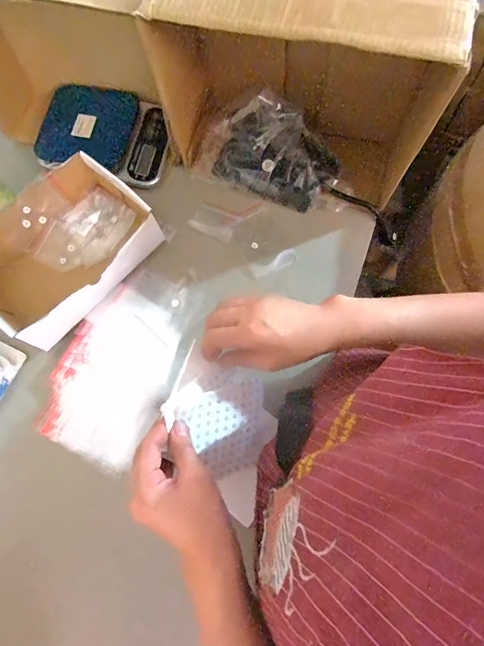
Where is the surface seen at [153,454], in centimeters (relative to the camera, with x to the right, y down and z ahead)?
(-8.2, 12.1, 34.1)

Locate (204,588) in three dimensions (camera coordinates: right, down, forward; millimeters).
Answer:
(-31, 218, 303)

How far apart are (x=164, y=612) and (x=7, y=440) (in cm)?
29.6

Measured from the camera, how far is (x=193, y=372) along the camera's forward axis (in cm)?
39.9

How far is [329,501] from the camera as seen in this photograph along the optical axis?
248mm

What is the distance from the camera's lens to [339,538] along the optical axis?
238mm

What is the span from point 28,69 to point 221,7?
40.7cm

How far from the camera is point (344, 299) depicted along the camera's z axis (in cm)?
39.0

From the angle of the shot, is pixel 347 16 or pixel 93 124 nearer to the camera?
pixel 347 16

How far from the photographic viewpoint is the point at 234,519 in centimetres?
45.8

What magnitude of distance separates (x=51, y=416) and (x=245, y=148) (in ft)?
1.473

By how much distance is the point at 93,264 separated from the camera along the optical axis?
0.543 metres

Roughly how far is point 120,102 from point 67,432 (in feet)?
1.644

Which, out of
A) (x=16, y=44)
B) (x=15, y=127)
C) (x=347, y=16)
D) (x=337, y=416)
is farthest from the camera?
(x=15, y=127)

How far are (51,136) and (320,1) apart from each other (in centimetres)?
42.6

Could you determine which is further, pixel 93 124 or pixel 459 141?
pixel 459 141

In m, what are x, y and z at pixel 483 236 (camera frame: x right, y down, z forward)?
(0.335, -0.120, 0.515)

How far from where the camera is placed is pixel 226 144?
1.705 feet

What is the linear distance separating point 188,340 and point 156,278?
0.109 meters

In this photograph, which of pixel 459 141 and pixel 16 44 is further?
pixel 459 141

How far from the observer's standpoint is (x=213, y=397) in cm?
40.1

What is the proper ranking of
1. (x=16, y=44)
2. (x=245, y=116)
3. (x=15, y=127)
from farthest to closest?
(x=15, y=127) > (x=16, y=44) > (x=245, y=116)

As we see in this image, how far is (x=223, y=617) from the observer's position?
0.969 feet
